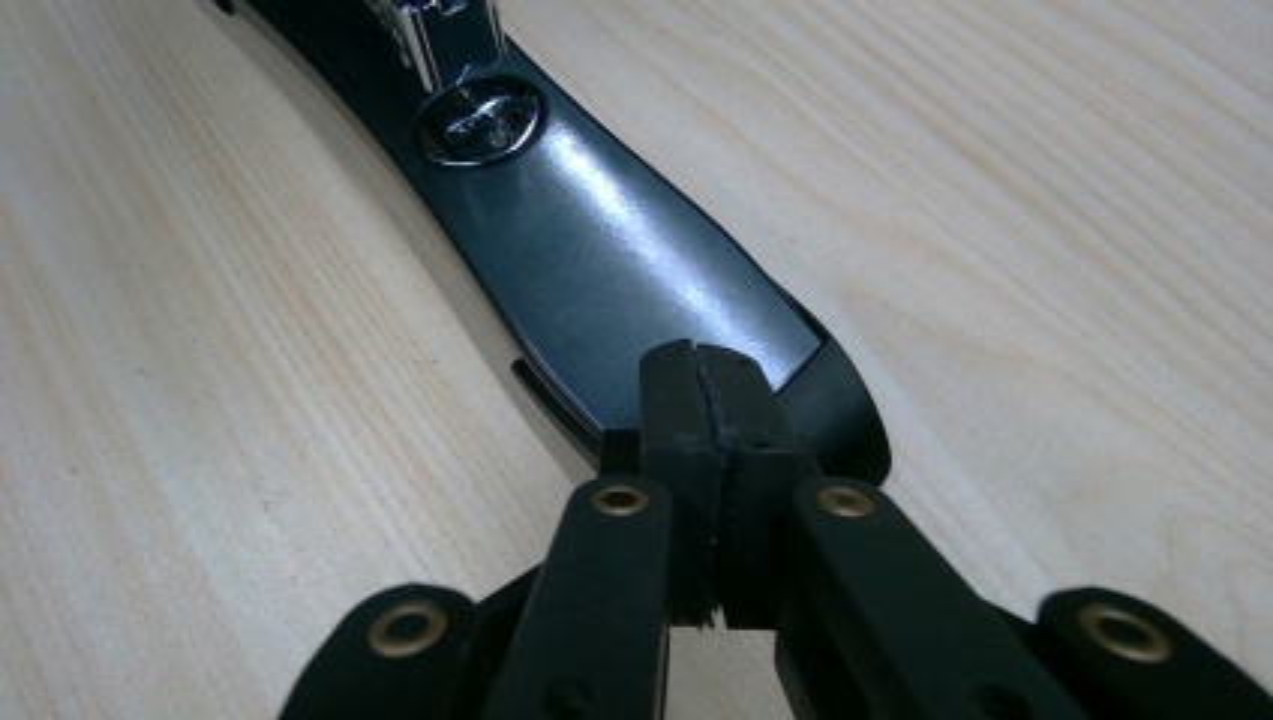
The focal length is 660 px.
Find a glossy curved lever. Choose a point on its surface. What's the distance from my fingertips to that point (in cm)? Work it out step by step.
Where the fingertips would meet: pixel (687, 397), depth ≈ 11.2 cm
Glossy curved lever: pixel (610, 274), depth ≈ 12.5 cm
Forward = object depth - fingertip depth = 12.5 - 11.2 = 1.3 cm
Right of the fingertips ≈ -1.3 cm
Down from the fingertips ≈ -2.3 cm
Distance = √(forward² + right² + down²) = √(1.3² + (-1.3)² + (-2.3)²) = 2.9 cm
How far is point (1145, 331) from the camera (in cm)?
13.9
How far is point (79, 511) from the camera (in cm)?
12.1
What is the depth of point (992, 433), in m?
0.130
